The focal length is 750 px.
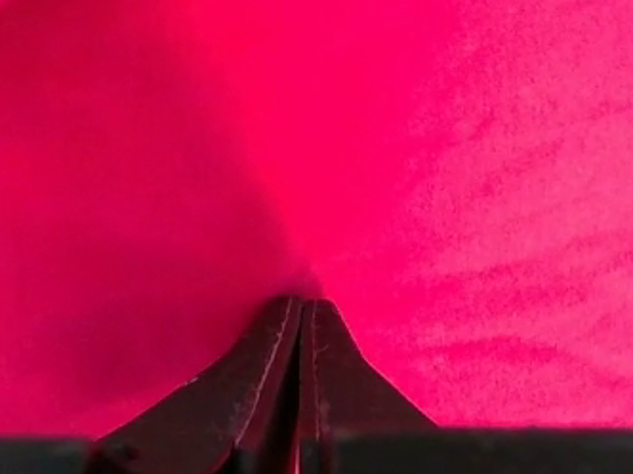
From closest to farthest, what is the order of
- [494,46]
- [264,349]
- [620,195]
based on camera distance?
[264,349]
[494,46]
[620,195]

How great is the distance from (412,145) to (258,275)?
38 millimetres

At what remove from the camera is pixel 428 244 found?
0.146 m

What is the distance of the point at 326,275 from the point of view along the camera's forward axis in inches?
5.70

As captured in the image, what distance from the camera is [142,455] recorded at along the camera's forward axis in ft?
0.239

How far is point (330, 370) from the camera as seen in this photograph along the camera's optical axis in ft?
0.331

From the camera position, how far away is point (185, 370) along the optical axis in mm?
148

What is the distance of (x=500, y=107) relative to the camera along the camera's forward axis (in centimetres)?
13.7

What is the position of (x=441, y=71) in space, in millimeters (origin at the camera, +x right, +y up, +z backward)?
(22, 29, -131)

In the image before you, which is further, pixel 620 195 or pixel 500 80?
pixel 620 195

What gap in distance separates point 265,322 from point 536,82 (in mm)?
67

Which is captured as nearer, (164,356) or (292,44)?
(292,44)

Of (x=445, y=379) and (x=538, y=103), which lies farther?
(x=445, y=379)

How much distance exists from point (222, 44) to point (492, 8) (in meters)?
0.048

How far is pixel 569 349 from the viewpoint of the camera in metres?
0.176

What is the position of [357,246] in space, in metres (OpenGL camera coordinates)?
(0.008, -0.002, -0.143)

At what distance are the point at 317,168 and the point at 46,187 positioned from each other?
0.150ft

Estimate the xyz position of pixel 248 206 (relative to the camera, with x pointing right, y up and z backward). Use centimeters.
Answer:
(-1.2, 0.5, -13.3)

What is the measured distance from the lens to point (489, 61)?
0.435 feet

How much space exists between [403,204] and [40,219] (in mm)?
64

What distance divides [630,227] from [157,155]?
10.2 centimetres

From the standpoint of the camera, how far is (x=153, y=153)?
12.4 cm

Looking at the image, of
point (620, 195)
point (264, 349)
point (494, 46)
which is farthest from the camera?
point (620, 195)
